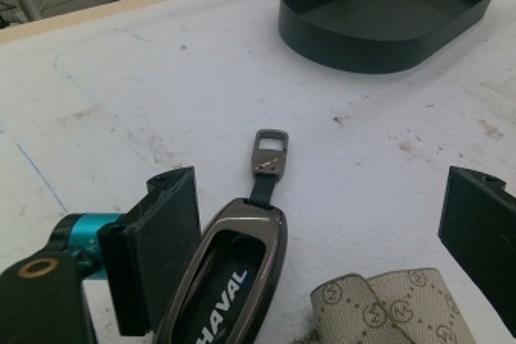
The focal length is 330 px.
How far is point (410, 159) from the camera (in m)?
0.22
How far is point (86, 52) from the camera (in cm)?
27.2
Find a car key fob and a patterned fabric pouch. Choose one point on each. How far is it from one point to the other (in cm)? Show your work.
Car key fob: at (222, 293), depth ≈ 14.2 cm
Patterned fabric pouch: at (393, 320), depth ≈ 12.0 cm
Offset in the image plane ≈ 6.7 cm
Depth offset = 14.2 - 12.0 = 2.2 cm
Distance = sqrt(offset in the image plane^2 + depth offset^2) = sqrt(6.7^2 + 2.2^2) = 7.1 cm
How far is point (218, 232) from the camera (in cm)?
15.1
